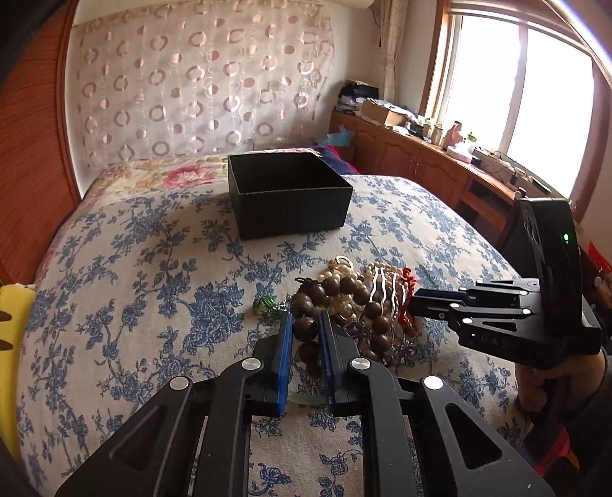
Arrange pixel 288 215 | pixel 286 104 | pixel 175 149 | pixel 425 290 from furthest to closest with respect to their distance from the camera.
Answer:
pixel 286 104 > pixel 175 149 > pixel 288 215 > pixel 425 290

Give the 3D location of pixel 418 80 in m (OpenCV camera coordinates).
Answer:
(0.978, -1.555, 1.412)

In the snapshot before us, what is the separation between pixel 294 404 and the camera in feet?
0.444

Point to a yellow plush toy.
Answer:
(12,305)

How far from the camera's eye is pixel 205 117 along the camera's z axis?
1.579 meters

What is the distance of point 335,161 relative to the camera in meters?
1.309

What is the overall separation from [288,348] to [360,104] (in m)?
2.236

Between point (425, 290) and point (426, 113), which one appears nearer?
point (425, 290)

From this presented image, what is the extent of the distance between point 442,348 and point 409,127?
187.4cm

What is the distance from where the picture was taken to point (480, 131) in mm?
1210

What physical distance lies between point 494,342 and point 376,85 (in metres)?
2.440

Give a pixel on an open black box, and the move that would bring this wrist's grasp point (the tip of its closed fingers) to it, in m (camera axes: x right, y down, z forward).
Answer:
(287, 198), offset (-0.018, -0.097, 0.101)

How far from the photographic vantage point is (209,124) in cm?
164.2

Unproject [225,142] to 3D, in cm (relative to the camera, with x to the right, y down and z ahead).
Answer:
(-71.1, -104.3, 181.9)

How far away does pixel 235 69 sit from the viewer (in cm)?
138.3

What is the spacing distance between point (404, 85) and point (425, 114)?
0.378 meters

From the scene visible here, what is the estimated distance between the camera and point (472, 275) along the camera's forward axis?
0.258 metres

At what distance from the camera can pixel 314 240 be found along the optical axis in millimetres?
266

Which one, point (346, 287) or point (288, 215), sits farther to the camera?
point (288, 215)
